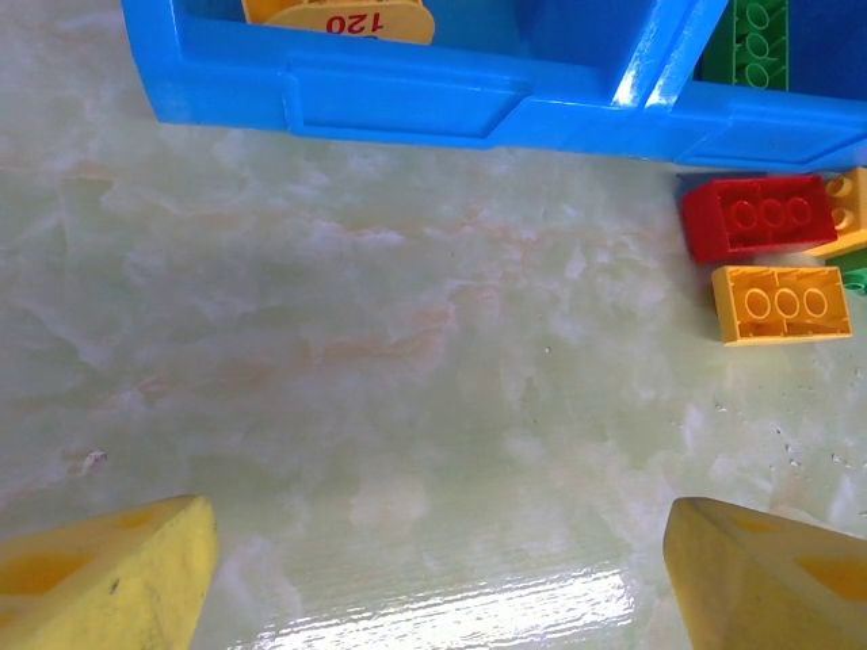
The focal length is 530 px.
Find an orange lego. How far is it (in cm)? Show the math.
Location: (783, 302)
Opposite edges: (779, 266), (784, 341)
Span in pixels = √((784 - 779)² + (341 - 266)²) = 75 px
Physical span ≈ 3.4 cm
Distance = focal length · physical span / span in pixels = 530 · 3.4 / 75 = 24.0 cm
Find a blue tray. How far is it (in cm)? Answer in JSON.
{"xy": [393, 98], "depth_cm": 16.6}
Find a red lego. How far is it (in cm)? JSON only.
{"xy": [759, 217], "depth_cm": 23.2}
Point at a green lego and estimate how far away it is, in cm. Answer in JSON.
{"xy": [759, 41], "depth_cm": 24.6}
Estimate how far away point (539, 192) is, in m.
0.227
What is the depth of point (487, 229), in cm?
21.7
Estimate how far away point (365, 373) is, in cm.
19.4
